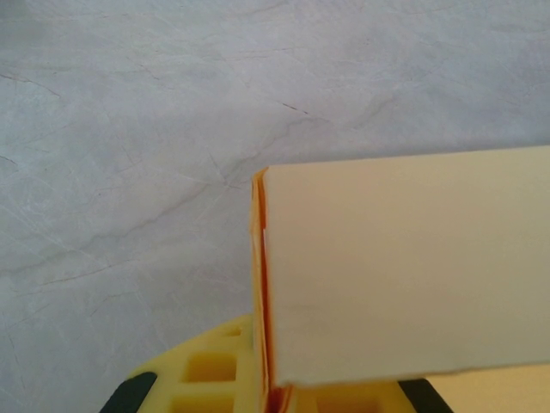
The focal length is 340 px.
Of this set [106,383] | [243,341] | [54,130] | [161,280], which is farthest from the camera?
[54,130]

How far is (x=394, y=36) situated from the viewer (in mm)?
250

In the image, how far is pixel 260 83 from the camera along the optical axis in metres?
0.222

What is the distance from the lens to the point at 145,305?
5.84 inches

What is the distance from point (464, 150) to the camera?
195 millimetres

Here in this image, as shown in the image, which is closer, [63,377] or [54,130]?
[63,377]

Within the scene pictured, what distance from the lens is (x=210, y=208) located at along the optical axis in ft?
0.570

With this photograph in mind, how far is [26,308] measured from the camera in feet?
0.482

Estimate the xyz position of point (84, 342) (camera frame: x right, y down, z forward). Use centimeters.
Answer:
(-7.8, 5.7, 14.0)

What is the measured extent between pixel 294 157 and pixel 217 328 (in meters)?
0.099

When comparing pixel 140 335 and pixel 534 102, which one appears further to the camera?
pixel 534 102

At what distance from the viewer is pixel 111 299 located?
149 millimetres

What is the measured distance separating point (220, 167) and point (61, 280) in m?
0.094

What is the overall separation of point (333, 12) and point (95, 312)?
10.42 inches

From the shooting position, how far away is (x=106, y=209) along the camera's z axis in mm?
173

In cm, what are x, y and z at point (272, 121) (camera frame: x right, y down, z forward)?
(0.2, -5.2, 20.5)

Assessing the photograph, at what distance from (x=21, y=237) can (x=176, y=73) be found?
135 millimetres

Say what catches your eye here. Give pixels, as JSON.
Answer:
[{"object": "box", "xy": [404, 267]}]
